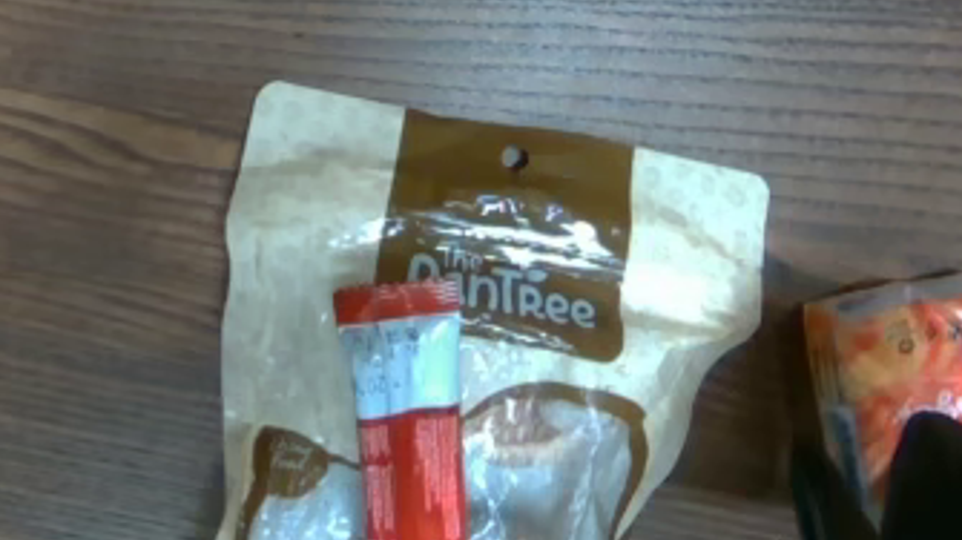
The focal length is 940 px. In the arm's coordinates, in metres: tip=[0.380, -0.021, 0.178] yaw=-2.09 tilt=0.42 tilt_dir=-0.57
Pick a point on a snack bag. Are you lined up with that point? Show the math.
Snack bag: pixel (911, 343)
Going straight down, the gripper lands at: (364, 235)
Offset right in the picture ≈ 0.154 m
Offset up in the picture ≈ -0.028 m
Picture right, in the arm's axes = (cos(yaw), sin(yaw)) = (cos(-2.09), sin(-2.09)) = (-0.496, -0.868)
Picture up, in the arm's axes = (-sin(yaw), cos(yaw)) = (0.868, -0.496)
Move = offset right · picture right + offset up · picture up = 0.154 · (-0.496, -0.868) + (-0.028) · (0.868, -0.496) = (-0.101, -0.120) m
Goal = tip + move = (0.380, -0.021) + (-0.101, -0.120) = (0.279, -0.141) m
Distance to move = √((-0.101)² + (-0.120)²) = 0.157 m
Lined up (within 0.02 m)? 0.157 ≥ 0.02, so no
